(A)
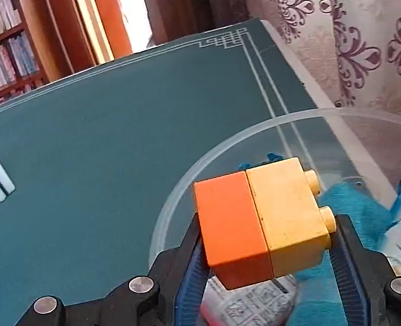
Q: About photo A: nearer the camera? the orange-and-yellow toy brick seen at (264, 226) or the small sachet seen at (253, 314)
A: The orange-and-yellow toy brick.
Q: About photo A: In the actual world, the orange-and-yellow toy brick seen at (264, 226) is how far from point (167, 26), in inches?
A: ~31.8 inches.
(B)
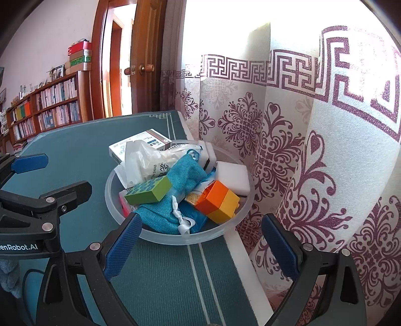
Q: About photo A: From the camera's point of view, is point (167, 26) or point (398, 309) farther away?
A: Point (167, 26).
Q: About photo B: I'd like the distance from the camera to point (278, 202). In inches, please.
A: ~8.4 inches.
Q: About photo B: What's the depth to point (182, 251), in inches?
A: ~6.5 inches.
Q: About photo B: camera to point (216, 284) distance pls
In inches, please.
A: ~5.3 inches.
